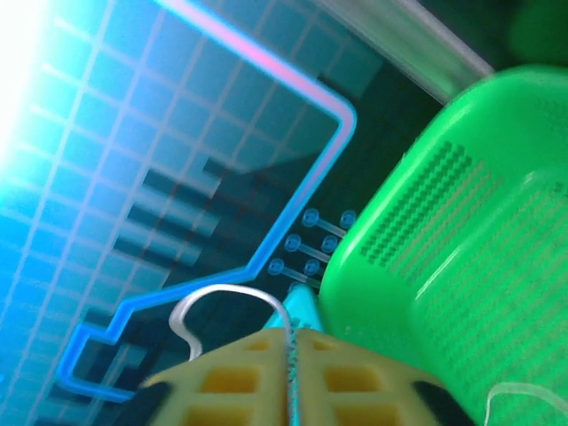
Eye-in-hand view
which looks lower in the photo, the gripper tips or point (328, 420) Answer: Point (328, 420).
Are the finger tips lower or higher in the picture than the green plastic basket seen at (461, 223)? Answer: Lower.
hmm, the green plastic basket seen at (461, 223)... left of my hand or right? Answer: Right!
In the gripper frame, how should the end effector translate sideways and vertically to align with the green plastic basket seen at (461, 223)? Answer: 0.17 m right, then 0.08 m down.
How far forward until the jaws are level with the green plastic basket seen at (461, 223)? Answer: Approximately 0.23 m.
